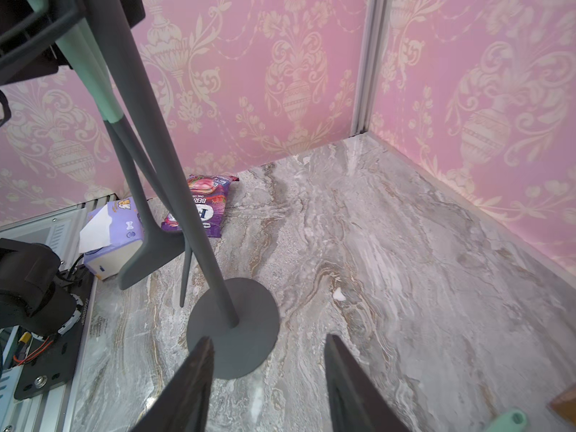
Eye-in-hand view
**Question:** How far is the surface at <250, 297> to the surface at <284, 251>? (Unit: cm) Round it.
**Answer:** They're about 10 centimetres apart.

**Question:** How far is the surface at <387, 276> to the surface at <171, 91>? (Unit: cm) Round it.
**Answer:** They're about 55 centimetres apart.

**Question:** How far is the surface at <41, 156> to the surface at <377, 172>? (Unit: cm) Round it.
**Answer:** They're about 76 centimetres apart.

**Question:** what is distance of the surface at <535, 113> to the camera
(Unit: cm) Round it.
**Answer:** That's 40 centimetres.

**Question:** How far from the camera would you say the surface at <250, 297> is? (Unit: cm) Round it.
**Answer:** It's roughly 39 centimetres from the lens.

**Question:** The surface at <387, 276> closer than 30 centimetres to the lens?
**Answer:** no

